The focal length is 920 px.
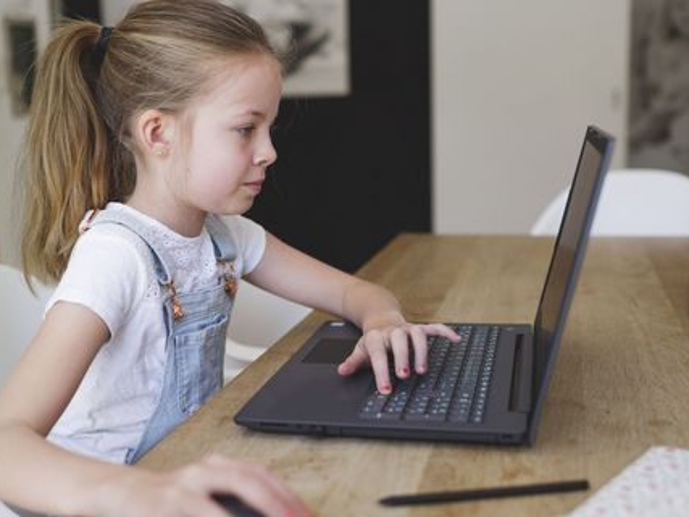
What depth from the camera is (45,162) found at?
117 cm

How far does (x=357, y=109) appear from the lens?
434 cm

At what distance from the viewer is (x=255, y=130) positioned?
1.10 meters

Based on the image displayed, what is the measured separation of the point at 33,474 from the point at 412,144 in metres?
3.66

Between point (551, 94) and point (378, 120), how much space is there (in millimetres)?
796

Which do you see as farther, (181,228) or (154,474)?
(181,228)

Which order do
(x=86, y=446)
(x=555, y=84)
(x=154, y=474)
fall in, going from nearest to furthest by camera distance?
1. (x=154, y=474)
2. (x=86, y=446)
3. (x=555, y=84)

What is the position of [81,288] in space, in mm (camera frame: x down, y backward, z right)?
(31, -951, -274)

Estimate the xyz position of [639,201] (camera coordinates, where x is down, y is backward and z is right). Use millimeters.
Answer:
(-135, -2219, 696)

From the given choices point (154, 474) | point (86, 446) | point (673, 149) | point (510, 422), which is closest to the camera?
point (154, 474)

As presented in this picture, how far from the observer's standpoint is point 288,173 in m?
4.46

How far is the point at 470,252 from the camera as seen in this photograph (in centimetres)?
183

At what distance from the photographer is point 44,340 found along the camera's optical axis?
0.89 meters

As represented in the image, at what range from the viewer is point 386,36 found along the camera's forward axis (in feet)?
13.9

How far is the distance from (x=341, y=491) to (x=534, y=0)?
138 inches

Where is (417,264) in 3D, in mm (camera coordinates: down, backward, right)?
(11, -1727, 135)

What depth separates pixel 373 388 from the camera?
952mm

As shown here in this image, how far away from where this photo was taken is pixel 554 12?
12.8 ft

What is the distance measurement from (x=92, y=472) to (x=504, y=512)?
32 centimetres

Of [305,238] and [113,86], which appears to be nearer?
[113,86]

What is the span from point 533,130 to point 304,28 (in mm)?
1161

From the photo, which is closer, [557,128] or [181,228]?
[181,228]

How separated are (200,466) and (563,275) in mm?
403
